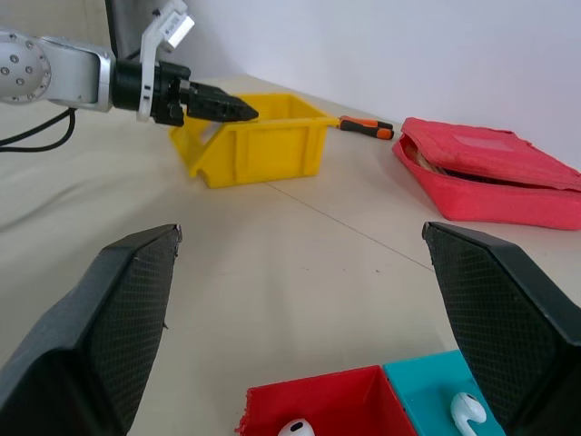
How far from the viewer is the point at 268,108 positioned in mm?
514

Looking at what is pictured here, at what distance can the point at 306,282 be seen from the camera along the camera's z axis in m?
0.302

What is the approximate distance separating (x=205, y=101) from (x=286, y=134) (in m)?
0.106

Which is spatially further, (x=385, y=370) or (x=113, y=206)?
(x=113, y=206)

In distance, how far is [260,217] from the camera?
0.384 meters

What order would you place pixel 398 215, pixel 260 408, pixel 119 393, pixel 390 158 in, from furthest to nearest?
1. pixel 390 158
2. pixel 398 215
3. pixel 260 408
4. pixel 119 393

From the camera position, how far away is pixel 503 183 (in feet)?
1.375

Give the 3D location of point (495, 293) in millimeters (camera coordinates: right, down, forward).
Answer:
(41, 15, 70)

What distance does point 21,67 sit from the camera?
0.904 feet

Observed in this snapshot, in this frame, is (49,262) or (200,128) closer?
(49,262)

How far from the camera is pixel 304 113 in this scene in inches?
19.62

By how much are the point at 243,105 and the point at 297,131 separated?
7.5 centimetres

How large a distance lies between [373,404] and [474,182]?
0.309 m

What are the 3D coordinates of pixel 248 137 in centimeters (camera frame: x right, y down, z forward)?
(-4.0, -9.0, 39.5)

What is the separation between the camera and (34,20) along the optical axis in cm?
81.1

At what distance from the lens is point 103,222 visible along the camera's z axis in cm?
34.4

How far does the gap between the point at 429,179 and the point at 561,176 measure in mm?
141
